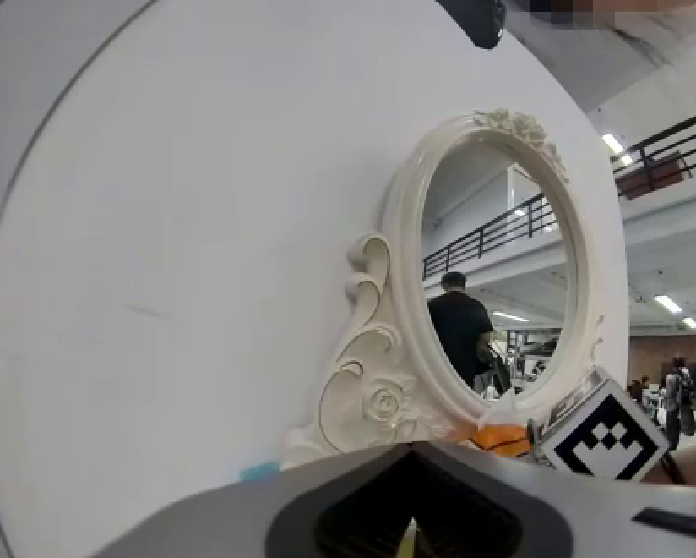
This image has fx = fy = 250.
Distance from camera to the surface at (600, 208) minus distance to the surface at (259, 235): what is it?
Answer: Around 0.204 meters
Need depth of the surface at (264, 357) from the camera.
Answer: Around 0.329 meters
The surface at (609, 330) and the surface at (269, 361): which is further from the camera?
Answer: The surface at (609, 330)
